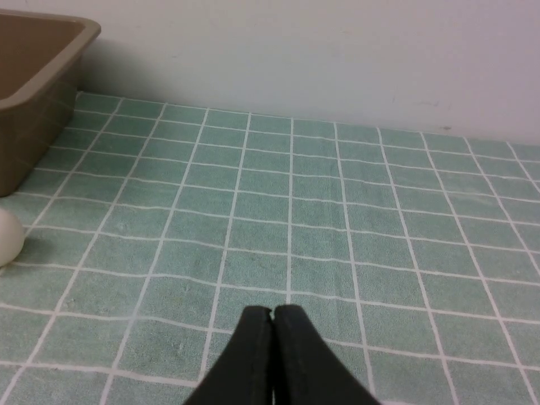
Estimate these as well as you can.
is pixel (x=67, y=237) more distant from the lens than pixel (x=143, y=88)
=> No
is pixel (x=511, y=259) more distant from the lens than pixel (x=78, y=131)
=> No
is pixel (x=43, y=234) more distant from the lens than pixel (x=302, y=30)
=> No
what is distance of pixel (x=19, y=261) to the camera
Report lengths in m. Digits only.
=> 0.345
